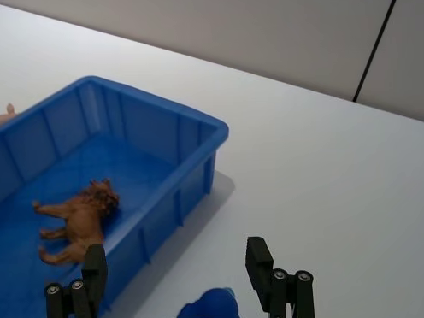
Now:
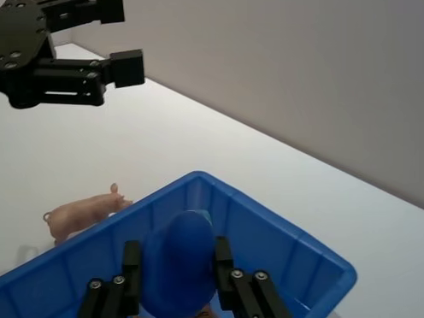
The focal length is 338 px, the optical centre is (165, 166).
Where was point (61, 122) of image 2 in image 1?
out of view
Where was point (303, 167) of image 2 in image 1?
[201, 71]
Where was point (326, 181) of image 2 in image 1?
[221, 78]
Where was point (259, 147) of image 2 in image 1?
[160, 60]
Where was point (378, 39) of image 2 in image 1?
out of view
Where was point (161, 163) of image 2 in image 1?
hidden
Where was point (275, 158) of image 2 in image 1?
[175, 67]
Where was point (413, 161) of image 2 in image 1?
[289, 43]
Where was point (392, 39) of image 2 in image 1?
out of view
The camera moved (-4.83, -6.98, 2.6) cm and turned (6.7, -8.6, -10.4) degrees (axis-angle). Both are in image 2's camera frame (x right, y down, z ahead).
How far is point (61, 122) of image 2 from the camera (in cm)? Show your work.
Match in image 1: out of view, so can't triangulate
Depth by eye ≈ 60.0 cm
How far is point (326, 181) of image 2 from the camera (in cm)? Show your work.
Match in image 1: (221, 78)
Lens distortion: small
Corrected for the turn = (221, 78) rotated by (-6.7, 8.6, 10.4) degrees = (285, 133)
Parallax in y = 133 - 181 = -48 px
Pixels from centre = 133 - 166 = -33 px
Depth = (focal length * move down - pixels from centre * move ahead) / parallax = (338 * (-6.98) - (-33) * 2.6) / (-48) = (-2359.24 - (-85.8)) / (-48) = -2273.44 / (-48) = 47.4 cm
